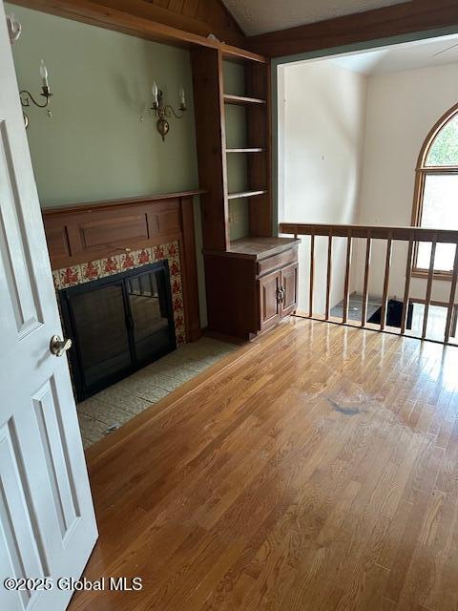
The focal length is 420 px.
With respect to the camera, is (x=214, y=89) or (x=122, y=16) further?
(x=214, y=89)

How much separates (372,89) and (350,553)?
6619mm

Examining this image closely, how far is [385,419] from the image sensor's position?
245cm

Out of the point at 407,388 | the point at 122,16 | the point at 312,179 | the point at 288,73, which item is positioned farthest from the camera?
the point at 312,179

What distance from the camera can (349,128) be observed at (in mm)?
6043

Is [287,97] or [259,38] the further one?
[287,97]

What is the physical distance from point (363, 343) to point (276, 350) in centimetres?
73

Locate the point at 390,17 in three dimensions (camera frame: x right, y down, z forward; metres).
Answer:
(1.14, -2.03, 2.98)

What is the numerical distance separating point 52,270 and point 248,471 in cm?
153

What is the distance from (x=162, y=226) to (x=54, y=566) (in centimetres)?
223

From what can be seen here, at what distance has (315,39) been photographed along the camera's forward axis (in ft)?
10.8

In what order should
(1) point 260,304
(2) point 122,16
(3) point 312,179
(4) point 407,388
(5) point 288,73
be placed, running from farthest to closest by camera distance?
(3) point 312,179 → (5) point 288,73 → (1) point 260,304 → (4) point 407,388 → (2) point 122,16

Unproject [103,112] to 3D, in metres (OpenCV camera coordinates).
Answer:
(-0.77, -1.18, 2.58)

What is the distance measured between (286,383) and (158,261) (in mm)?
1284

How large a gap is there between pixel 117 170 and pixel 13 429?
6.49 feet

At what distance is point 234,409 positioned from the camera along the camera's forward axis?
2.60m

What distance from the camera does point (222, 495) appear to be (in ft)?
6.37

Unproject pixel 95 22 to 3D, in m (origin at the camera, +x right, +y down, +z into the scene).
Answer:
(-0.75, -1.60, 2.39)

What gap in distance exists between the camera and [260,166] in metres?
3.82

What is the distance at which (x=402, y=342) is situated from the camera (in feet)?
11.2

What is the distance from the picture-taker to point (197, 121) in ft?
10.6

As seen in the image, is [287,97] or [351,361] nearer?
[351,361]

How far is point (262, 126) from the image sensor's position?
3703 millimetres
